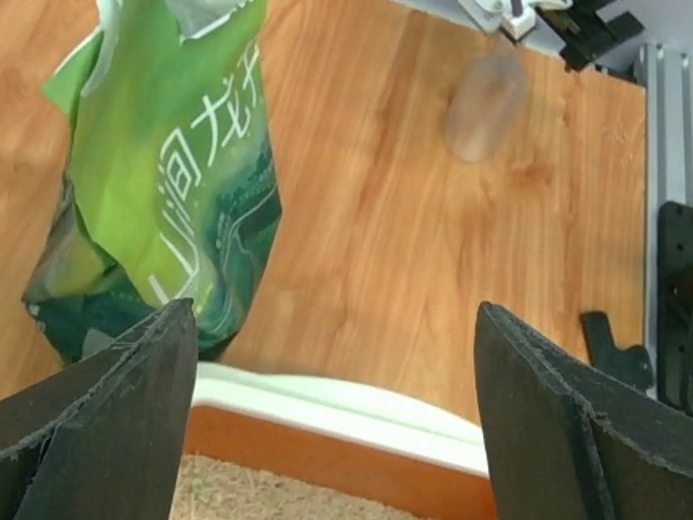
### The surface at [551, 122] or the surface at [280, 162], farther from camera?
the surface at [551, 122]

### Please report the distance between the lens and the surface at [23, 335]. No need to be exact.
roughly 47 centimeters

### Please report the distance between the lens and the surface at [194, 98]. No need to be exact.
roughly 34 centimeters

### How far off is the surface at [368, 180] from whoever took this picture? No need to be exact.
roughly 59 centimeters

### how about the surface at [386, 200], is it farther than 90 centimeters from the camera
(yes/no)
no

### What depth does the camera see the surface at [439, 312] at? No need to be exact.
roughly 55 centimeters

